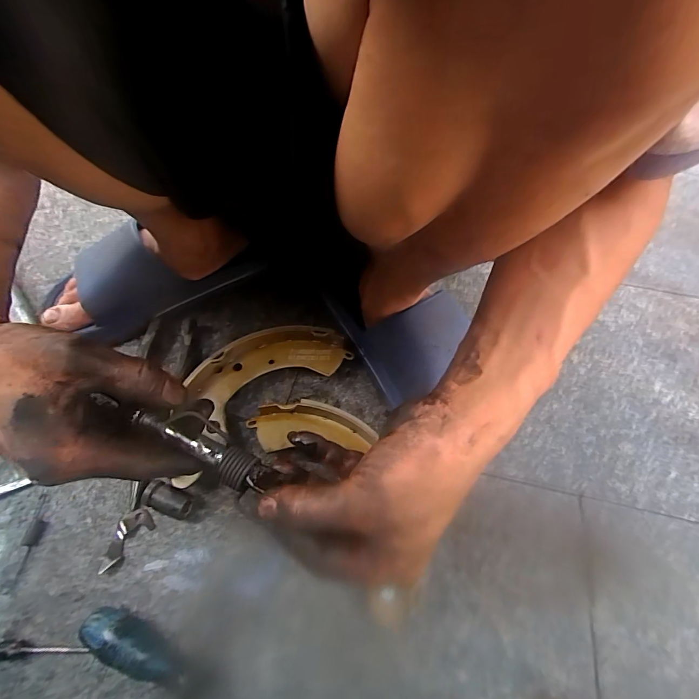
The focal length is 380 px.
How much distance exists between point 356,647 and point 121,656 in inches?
6.83

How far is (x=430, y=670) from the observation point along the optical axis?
0.963 ft

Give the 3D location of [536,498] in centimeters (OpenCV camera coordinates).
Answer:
(17.8, 14.2, 36.0)

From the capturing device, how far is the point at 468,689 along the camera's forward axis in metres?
0.282

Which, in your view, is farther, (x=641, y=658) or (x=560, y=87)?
(x=641, y=658)

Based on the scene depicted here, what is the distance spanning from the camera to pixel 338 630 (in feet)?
1.035

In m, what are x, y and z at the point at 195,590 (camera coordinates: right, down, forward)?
(-0.127, 0.199, 0.311)

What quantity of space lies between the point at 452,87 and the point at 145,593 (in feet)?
1.288

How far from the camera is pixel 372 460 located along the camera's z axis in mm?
194

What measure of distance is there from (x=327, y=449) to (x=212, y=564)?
0.174 metres

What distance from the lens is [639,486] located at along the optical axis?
0.368 m

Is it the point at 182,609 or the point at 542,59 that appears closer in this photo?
the point at 542,59

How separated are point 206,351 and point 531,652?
0.412 meters

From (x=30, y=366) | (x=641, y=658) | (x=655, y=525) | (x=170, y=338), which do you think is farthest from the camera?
(x=170, y=338)

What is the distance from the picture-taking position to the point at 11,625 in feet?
0.959

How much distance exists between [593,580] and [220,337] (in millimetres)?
439

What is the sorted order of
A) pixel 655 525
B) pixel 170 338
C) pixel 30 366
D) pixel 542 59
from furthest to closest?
pixel 170 338
pixel 655 525
pixel 30 366
pixel 542 59

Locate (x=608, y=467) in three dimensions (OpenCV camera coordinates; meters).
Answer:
(0.259, 0.118, 0.378)

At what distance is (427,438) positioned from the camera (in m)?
0.196

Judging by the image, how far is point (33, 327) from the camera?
0.201 metres

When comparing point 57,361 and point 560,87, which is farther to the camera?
point 57,361

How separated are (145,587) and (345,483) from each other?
24.2 cm

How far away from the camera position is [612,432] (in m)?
0.396
